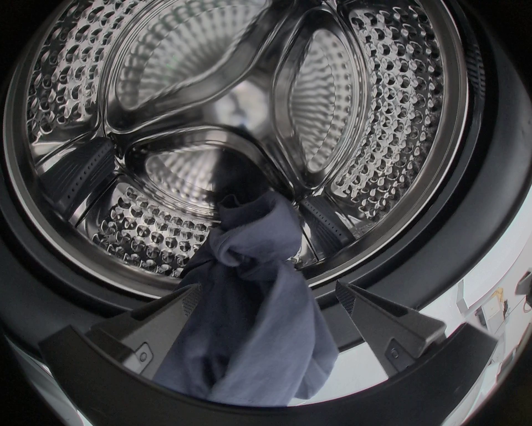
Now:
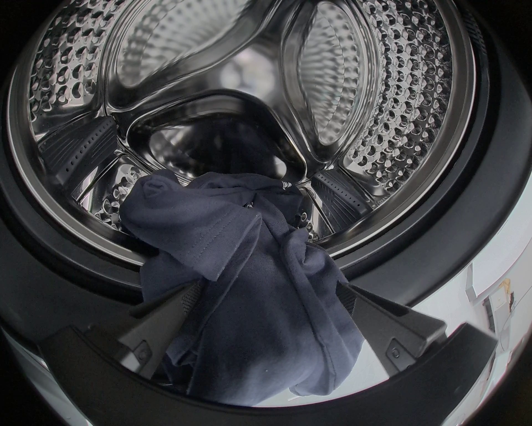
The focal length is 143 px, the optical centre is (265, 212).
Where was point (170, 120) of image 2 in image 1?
[166, 146]
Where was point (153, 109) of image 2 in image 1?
[151, 134]
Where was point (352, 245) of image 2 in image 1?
[328, 276]
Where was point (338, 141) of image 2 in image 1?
[326, 169]
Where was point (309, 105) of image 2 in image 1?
[297, 133]
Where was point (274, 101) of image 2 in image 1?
[265, 131]
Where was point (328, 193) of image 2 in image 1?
[313, 220]
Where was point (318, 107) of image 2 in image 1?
[308, 134]
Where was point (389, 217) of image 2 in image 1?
[364, 251]
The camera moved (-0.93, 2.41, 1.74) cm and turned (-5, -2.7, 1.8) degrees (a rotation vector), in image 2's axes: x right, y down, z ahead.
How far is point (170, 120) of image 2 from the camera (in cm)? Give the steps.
Same point in image 1: (166, 146)
Lens distortion: too large to triangulate
Depth ≈ 18.1 cm
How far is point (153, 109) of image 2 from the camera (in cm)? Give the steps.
Same point in image 1: (151, 134)
Lens distortion: too large to triangulate
Depth ≈ 15.6 cm
